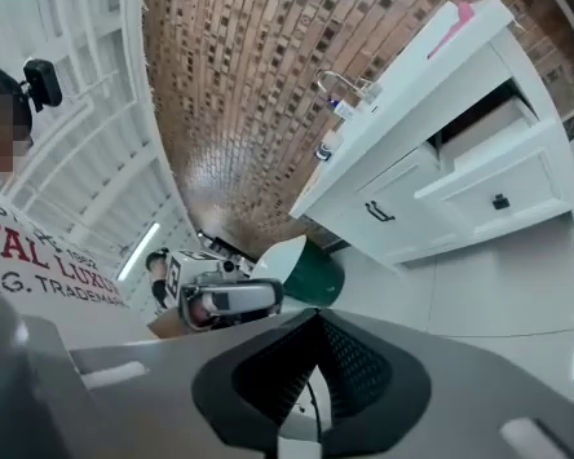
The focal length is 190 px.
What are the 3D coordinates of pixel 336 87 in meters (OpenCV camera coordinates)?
(0.236, -0.745, 0.850)

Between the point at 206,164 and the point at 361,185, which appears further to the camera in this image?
the point at 206,164

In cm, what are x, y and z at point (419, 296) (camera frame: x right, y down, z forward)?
(73.1, 39.6, 91.6)

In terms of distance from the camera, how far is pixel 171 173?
2.878 m

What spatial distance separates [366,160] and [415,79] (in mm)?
304

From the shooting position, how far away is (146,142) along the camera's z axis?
2.486m

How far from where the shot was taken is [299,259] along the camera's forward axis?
1.682 m

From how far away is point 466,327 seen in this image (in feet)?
1.906

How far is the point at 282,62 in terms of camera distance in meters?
0.864

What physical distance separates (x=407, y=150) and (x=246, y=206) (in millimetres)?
2227

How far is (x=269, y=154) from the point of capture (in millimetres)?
1529

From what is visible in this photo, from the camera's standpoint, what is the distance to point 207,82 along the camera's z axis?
3.862ft

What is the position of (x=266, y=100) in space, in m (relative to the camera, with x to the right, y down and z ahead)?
(-0.153, -0.818, 1.114)

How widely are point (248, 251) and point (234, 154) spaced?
2.882 m

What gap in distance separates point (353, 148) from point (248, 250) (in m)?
3.967

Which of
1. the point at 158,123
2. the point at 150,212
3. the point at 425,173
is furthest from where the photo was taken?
the point at 150,212

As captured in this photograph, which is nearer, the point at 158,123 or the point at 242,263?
the point at 158,123

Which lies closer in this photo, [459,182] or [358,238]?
[459,182]

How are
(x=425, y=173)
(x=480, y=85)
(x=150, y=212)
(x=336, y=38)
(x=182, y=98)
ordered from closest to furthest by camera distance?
1. (x=480, y=85)
2. (x=425, y=173)
3. (x=336, y=38)
4. (x=182, y=98)
5. (x=150, y=212)

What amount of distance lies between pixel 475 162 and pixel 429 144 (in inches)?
9.52

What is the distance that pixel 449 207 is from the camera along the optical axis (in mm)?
339

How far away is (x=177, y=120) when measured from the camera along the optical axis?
1703 mm

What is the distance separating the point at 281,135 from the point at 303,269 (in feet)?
3.615
